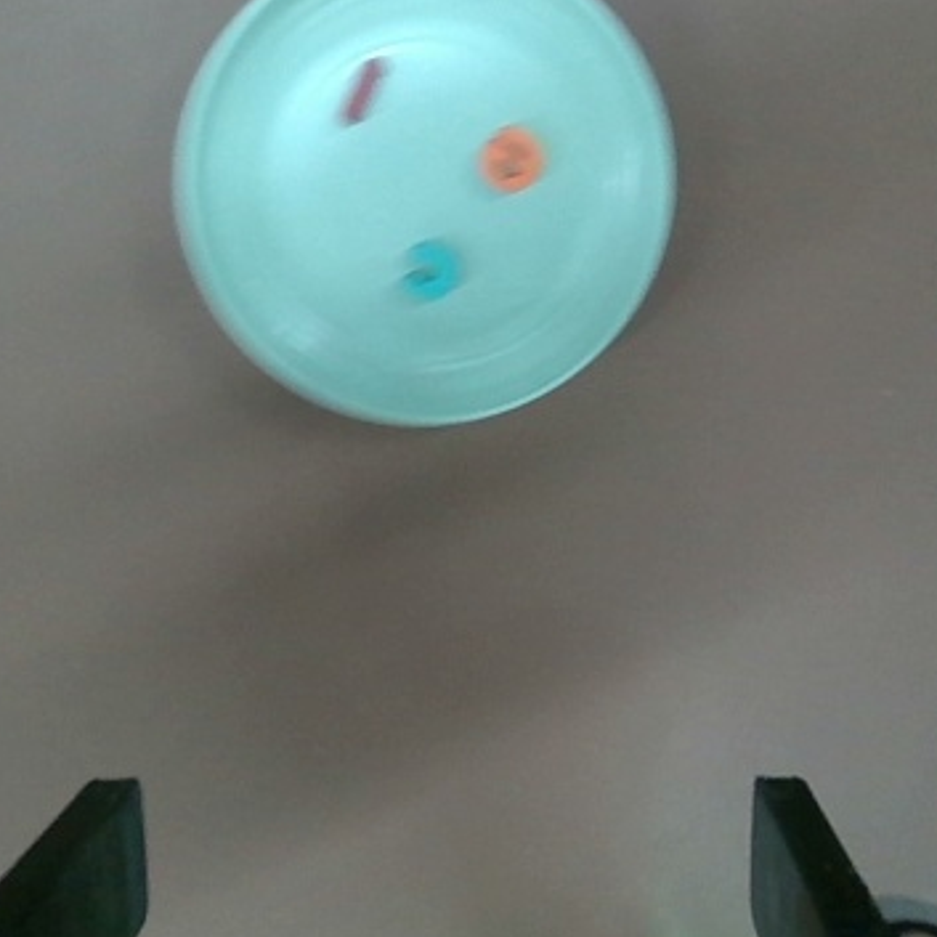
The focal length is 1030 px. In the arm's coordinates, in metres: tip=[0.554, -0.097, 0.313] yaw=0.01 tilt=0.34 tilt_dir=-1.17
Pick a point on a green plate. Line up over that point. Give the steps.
Green plate: pixel (399, 290)
Where the gripper would land: (397, 281)
Gap right in the image ≈ 0.001 m
Gap up in the image ≈ -0.004 m
Image right, in the arm's axes = (cos(yaw), sin(yaw)) = (cos(0.01), sin(0.01)) = (1.000, 0.010)
Image up, in the arm's axes = (-sin(yaw), cos(yaw)) = (-0.010, 1.000)
Move = gap right · image right + gap up · image up = 0.001 · (1.000, 0.010) + (-0.004) · (-0.010, 1.000) = (0.001, -0.004) m
New position = tip + move = (0.554, -0.097) + (0.001, -0.004) = (0.555, -0.101) m
Distance to move = √(0.001² + (-0.004)²) = 0.004 m
Already lined up (within 0.02 m)? 0.004 < 0.02, so yes
